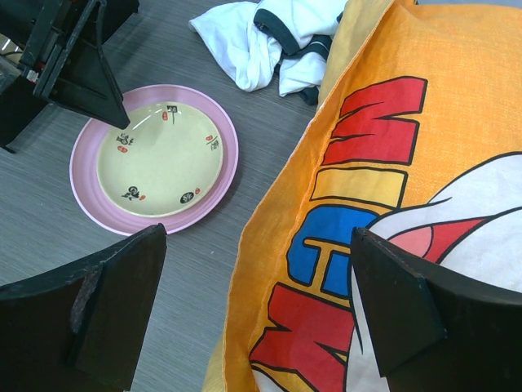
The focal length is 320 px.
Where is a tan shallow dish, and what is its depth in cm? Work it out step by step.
Pixel: (158, 165)
Edges: (98, 159), (223, 159)
Span in pixels = 223 - 98 = 125 px
Actual span ~ 15.0 cm
Depth = focal length * actual span / span in pixels = 320 * 15.0 / 125 = 38.4 cm
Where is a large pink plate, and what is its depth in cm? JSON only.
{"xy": [90, 195], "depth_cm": 36.2}
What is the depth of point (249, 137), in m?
0.410
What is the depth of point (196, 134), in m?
0.397
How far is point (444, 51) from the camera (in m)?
0.246
